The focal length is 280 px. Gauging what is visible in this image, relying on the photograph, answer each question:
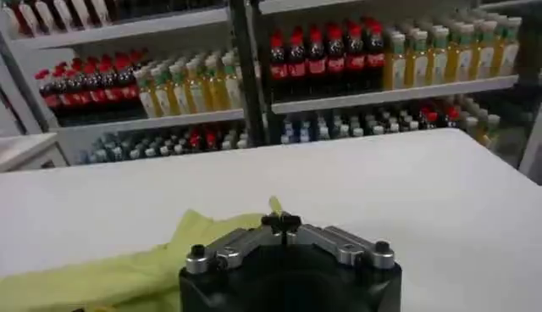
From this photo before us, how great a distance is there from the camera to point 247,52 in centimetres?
93.6

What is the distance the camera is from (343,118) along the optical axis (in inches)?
50.41

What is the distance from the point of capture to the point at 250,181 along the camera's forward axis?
526mm

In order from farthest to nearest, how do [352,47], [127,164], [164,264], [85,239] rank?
[352,47], [127,164], [85,239], [164,264]

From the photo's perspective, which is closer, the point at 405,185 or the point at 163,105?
the point at 405,185

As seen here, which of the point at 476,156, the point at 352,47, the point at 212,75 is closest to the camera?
the point at 476,156

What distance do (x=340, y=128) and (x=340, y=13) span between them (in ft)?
1.687

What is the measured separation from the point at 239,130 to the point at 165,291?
1.056 m

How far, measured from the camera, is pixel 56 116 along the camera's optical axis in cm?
122.1

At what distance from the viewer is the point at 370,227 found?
382mm

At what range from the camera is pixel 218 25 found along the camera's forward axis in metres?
1.263

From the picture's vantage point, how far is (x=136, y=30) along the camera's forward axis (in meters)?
1.033

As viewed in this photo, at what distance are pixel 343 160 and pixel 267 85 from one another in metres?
0.649

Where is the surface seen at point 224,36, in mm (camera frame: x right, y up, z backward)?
(-228, 575, -1284)

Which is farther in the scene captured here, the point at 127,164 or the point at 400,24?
the point at 400,24

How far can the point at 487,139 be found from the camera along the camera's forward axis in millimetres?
1098

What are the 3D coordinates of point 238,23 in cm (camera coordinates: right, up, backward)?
(-11.6, 44.5, -90.2)

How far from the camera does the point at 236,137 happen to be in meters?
1.285

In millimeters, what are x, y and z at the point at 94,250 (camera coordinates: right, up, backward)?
(-268, -132, -414)

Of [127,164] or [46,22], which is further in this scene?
[46,22]

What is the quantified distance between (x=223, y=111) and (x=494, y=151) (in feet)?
3.627

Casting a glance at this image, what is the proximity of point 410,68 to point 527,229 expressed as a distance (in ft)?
2.698

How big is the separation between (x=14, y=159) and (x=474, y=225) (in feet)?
3.743
